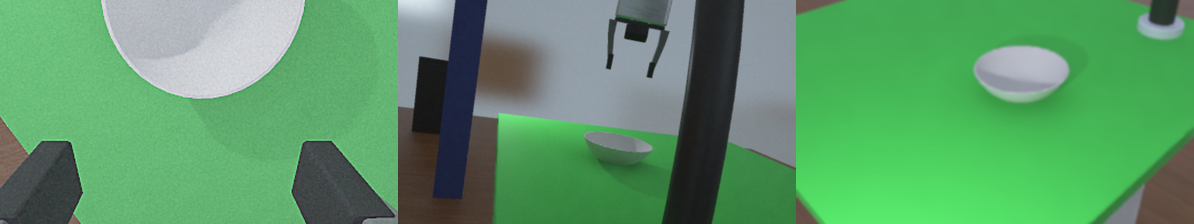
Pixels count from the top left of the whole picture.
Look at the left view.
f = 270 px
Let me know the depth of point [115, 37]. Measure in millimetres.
220 mm, roughly.
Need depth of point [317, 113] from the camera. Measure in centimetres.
Its depth is about 30.2 cm.
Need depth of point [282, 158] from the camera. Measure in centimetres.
That's 32.9 cm.
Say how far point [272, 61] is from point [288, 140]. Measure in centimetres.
approx 12.2 cm
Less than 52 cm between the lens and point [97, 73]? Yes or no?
Yes
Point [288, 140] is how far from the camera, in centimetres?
31.8 cm.
